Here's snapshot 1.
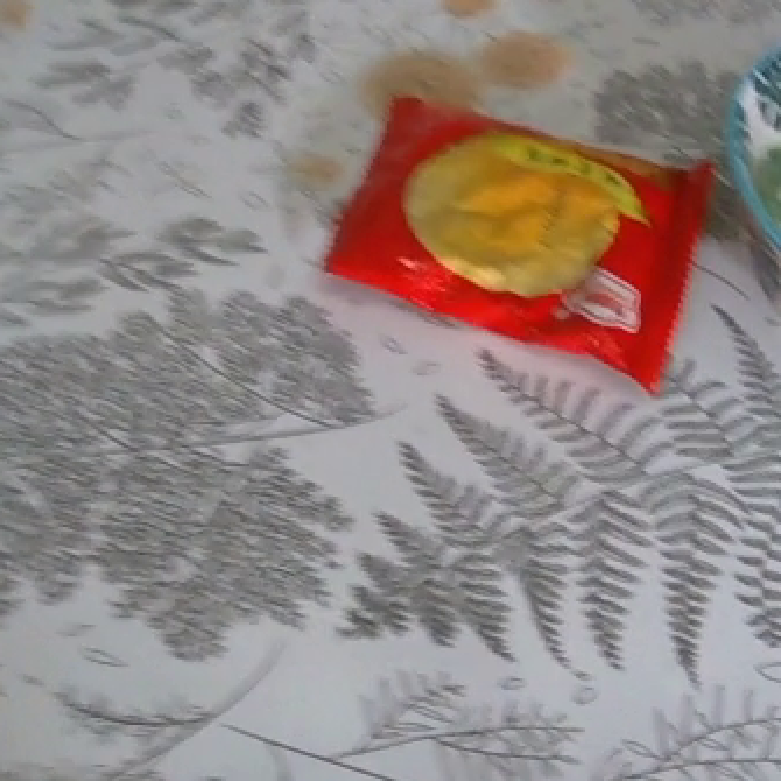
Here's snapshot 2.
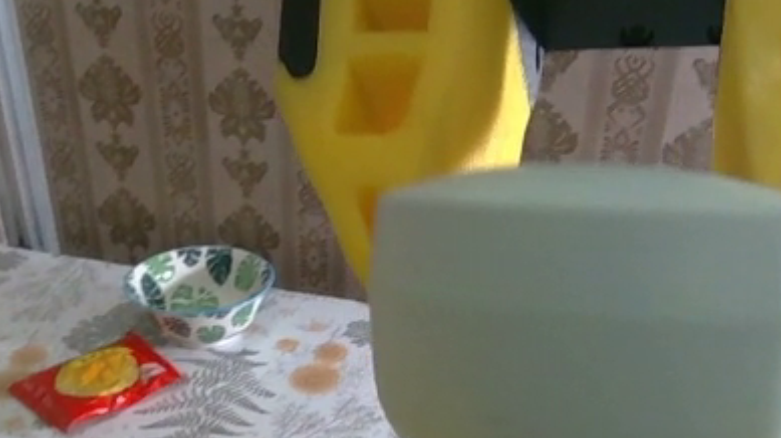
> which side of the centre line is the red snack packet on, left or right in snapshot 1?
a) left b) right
b)
